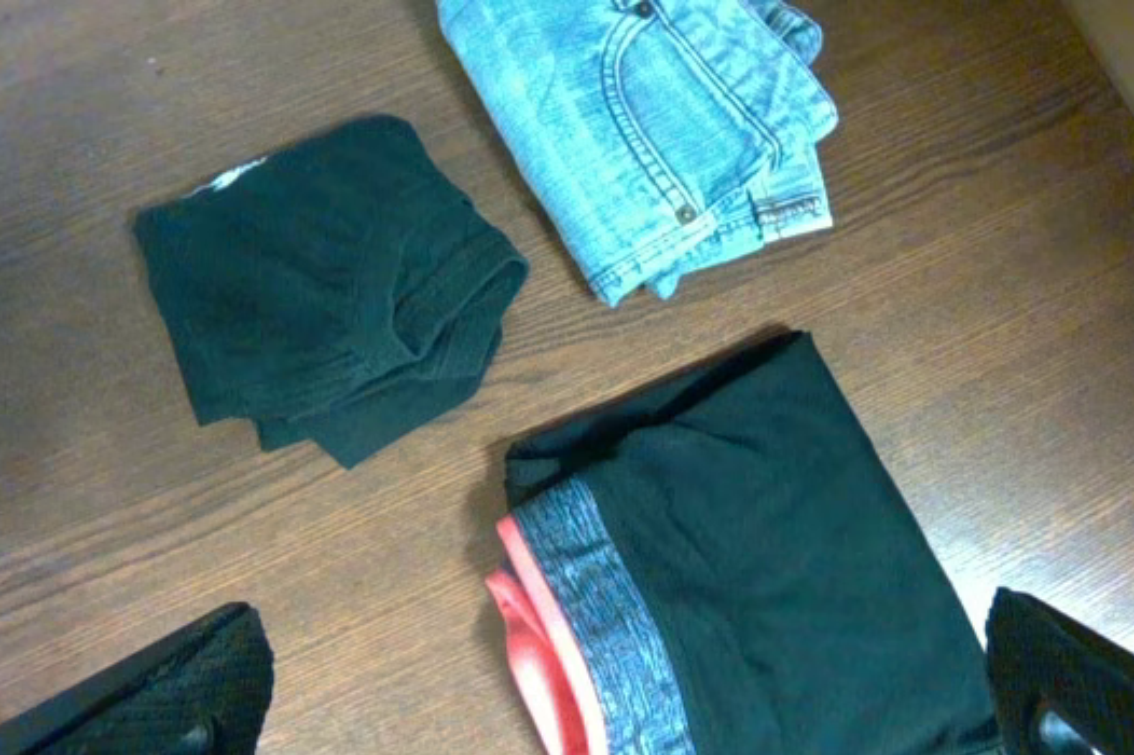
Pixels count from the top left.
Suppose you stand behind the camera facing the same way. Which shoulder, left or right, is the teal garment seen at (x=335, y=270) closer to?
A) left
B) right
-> A
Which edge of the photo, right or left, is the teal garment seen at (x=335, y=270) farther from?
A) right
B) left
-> A
